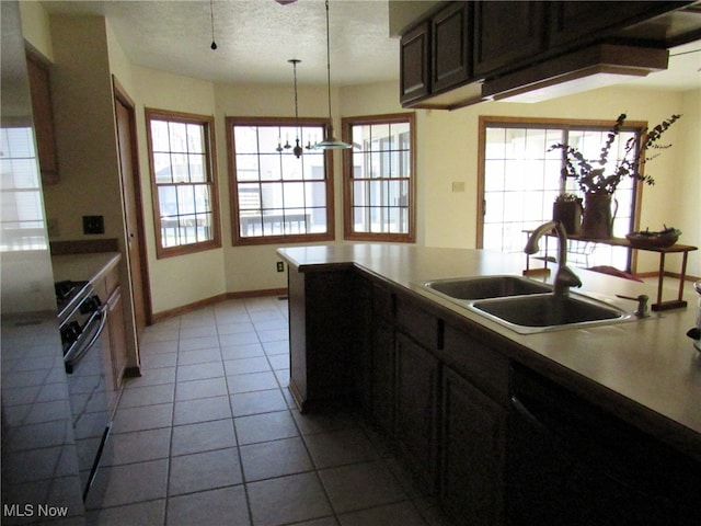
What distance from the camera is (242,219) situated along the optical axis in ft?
19.3

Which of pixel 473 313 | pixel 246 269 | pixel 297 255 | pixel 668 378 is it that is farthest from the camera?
pixel 246 269

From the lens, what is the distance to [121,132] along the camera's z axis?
392 cm

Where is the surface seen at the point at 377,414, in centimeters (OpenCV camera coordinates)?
(14, 79, 253)

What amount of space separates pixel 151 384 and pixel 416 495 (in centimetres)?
208

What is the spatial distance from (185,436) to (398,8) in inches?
114

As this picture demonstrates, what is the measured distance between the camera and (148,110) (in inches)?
189

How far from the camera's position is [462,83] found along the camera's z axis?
237 cm

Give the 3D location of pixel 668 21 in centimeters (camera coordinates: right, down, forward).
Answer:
(95, -72, 144)

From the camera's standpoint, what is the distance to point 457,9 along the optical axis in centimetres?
236

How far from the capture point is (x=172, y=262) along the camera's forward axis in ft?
16.7

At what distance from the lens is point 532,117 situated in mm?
5984

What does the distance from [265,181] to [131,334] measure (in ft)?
9.49

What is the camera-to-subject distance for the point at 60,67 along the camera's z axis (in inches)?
124

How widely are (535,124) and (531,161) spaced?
0.46 meters

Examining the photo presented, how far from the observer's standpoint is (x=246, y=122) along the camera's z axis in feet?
18.7

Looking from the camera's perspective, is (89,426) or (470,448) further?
(89,426)

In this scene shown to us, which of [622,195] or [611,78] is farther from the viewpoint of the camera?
[622,195]

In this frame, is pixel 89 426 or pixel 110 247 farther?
pixel 110 247

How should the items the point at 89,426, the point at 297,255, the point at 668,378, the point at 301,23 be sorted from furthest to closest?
the point at 301,23 > the point at 297,255 > the point at 89,426 > the point at 668,378

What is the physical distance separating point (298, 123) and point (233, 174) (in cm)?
99

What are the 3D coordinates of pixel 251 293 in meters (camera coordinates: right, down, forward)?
(-1.22, 0.37, 5.98)

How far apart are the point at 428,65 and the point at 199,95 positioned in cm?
349
